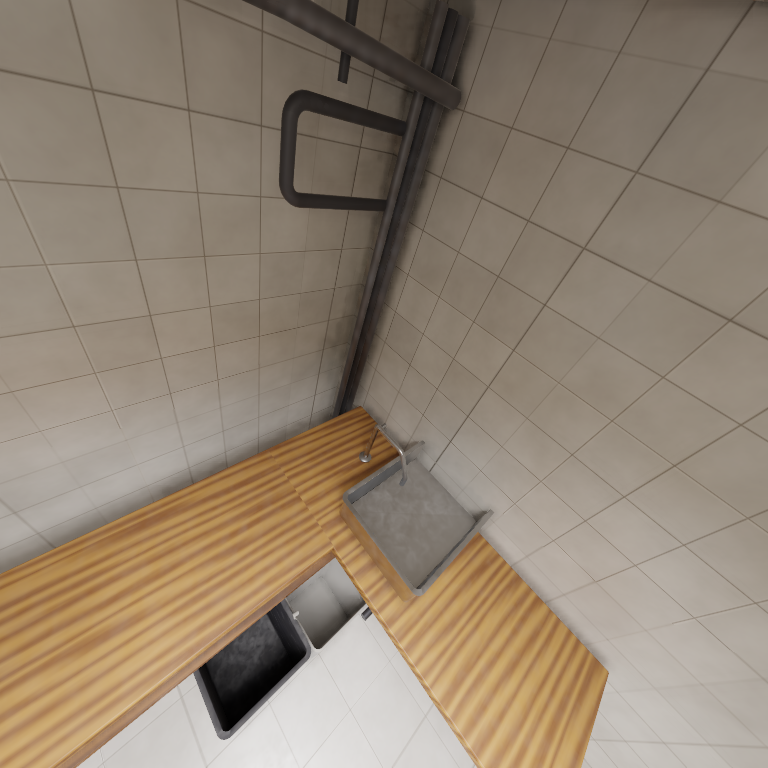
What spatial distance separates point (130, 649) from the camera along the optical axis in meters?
1.002

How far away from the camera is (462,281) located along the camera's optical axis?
4.203 feet

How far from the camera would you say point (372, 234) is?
1.541 meters

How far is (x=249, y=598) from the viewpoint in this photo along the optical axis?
117.5cm

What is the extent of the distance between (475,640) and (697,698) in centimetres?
77.6

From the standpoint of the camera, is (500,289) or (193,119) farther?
(500,289)

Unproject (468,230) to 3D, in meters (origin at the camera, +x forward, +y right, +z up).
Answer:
(1.197, 0.322, 0.584)

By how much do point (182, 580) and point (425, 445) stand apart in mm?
1205

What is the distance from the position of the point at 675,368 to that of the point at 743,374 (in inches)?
5.07

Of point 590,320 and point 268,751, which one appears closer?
point 590,320

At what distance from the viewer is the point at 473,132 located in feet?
3.532

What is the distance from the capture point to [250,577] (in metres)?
1.222

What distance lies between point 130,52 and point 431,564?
6.261 feet

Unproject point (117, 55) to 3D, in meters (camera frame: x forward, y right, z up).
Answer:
(0.704, -0.597, 0.736)

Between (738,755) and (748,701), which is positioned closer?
(748,701)

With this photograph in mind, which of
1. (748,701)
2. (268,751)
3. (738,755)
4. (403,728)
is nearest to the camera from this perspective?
(748,701)

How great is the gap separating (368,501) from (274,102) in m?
1.587

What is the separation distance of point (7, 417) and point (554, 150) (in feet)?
6.245

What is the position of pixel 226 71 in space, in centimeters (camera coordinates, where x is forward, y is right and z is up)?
(83.6, -41.9, 83.0)

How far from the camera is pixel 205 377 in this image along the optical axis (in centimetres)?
143.3

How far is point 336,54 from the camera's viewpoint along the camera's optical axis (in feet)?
3.188

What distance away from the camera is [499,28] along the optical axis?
3.072 ft

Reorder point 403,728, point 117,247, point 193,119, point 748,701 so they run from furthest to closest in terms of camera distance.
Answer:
point 403,728 → point 748,701 → point 117,247 → point 193,119
